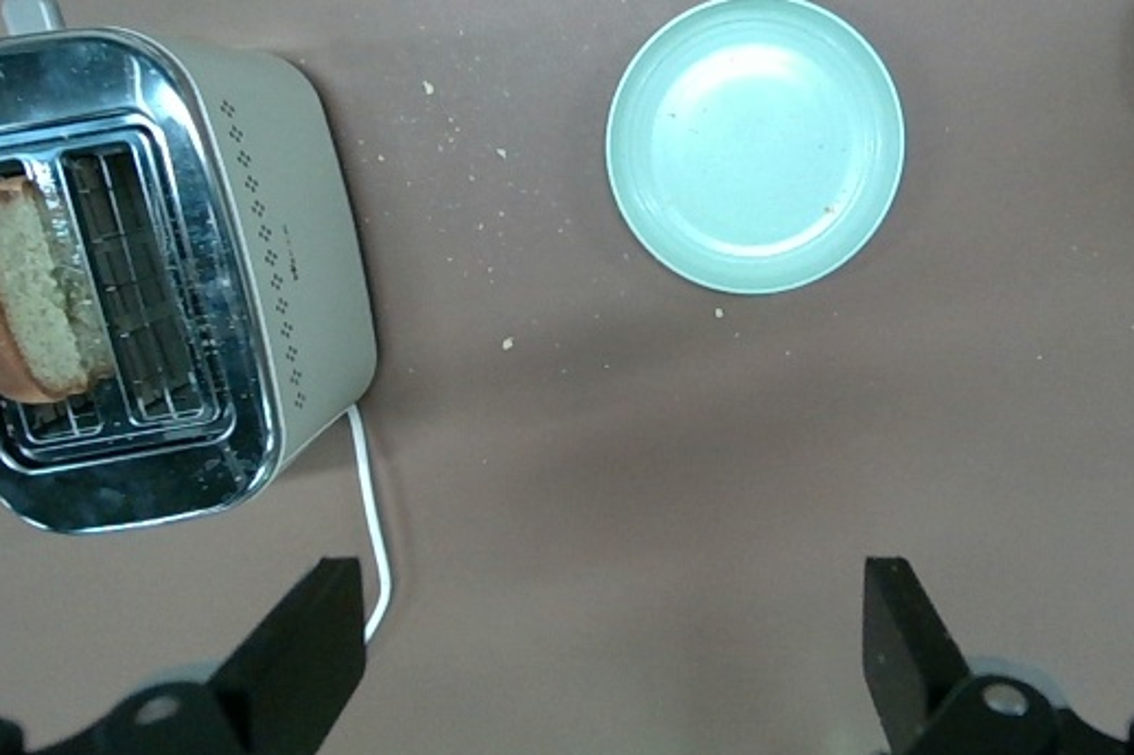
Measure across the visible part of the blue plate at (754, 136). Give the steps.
Physical size ≈ 19.9 cm
Edges: (607, 143), (903, 143)
Size in pixels = 903 - 607 = 296 px
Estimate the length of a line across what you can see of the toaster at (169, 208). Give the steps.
Physical size ≈ 24.1 cm
Edges: (169, 40), (169, 519)
Size in pixels = 519 - 40 = 479 px
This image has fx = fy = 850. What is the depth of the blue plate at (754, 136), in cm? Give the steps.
Distance from the camera = focal length · physical size / size in pixels = 850 · 19.9 / 296 = 57.1 cm
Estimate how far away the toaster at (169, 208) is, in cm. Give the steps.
Distance from the camera = focal length · physical size / size in pixels = 850 · 24.1 / 479 = 42.8 cm
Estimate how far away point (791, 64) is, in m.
0.575
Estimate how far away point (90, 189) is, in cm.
41.1
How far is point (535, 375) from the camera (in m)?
0.612
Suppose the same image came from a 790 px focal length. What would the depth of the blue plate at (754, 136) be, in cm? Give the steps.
Distance from the camera = focal length · physical size / size in pixels = 790 · 19.9 / 296 = 53.1 cm
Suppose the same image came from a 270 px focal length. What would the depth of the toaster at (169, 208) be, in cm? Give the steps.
Distance from the camera = focal length · physical size / size in pixels = 270 · 24.1 / 479 = 13.6 cm
